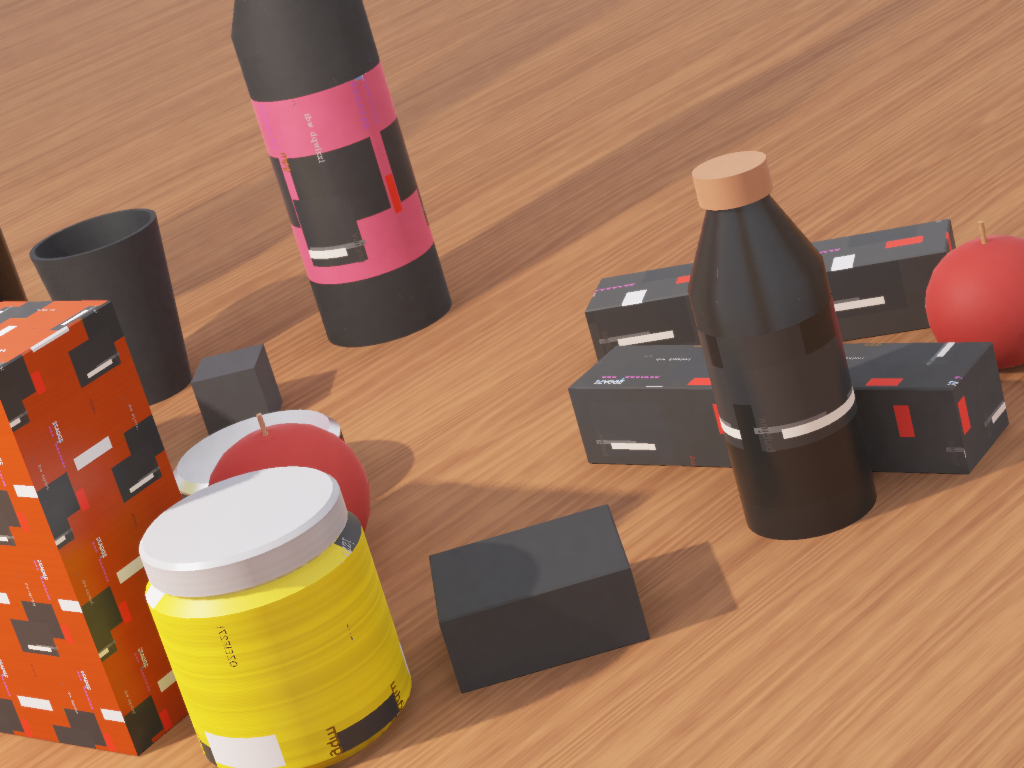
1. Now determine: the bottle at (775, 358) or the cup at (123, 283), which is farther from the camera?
The cup.
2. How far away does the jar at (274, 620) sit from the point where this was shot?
Approx. 79.1cm.
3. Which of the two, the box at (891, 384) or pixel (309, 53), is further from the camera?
Pixel (309, 53).
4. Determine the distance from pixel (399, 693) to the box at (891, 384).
Approx. 24.4cm.
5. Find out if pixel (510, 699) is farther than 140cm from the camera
No.
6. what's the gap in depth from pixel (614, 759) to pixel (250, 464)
Approx. 17.7cm.
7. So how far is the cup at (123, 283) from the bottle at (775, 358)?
Approx. 48.5cm.
